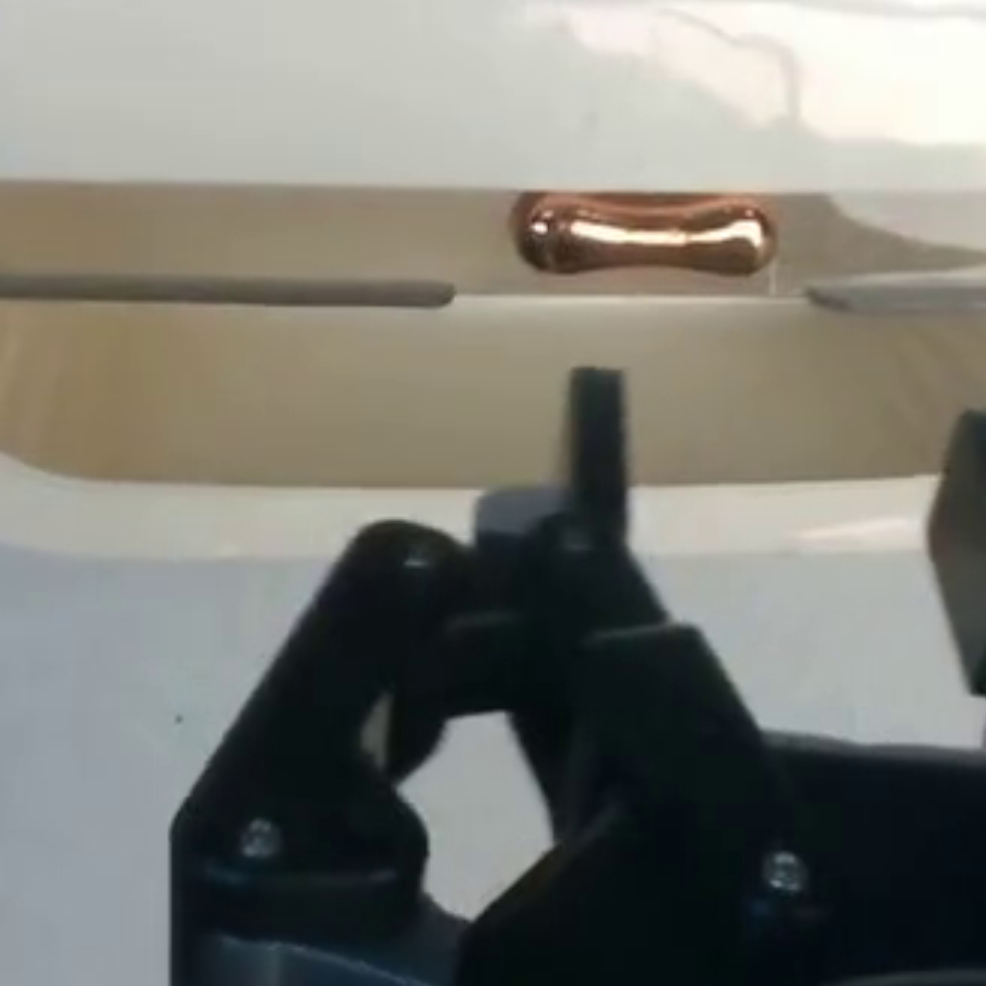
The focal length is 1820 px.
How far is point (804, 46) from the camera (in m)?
0.30
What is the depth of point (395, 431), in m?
0.60
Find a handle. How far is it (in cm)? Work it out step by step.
Location: (647, 232)
Opposite edges: (515, 234), (774, 234)
Size in the image = 774 - 515 = 259 px
Physical size ~ 4.6 cm
Depth = focal length * physical size / size in the image = 1820 * 4.6 / 259 = 32.3 cm
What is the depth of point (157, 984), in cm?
69.7
